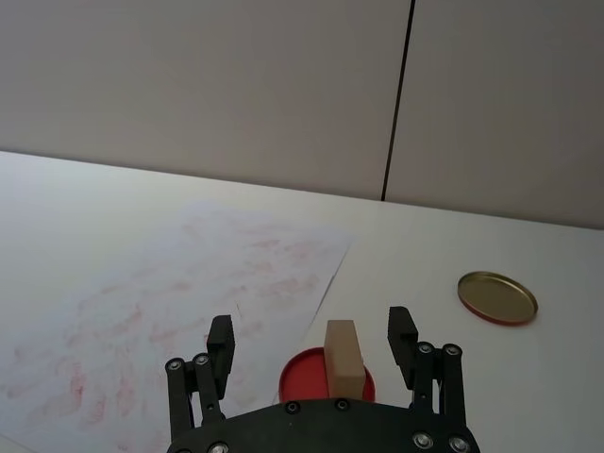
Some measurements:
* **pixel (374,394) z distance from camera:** 245 mm
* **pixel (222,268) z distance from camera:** 359 mm
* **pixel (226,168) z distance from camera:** 516 mm
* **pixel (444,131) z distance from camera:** 432 mm
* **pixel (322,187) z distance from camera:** 503 mm
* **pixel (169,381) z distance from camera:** 140 mm
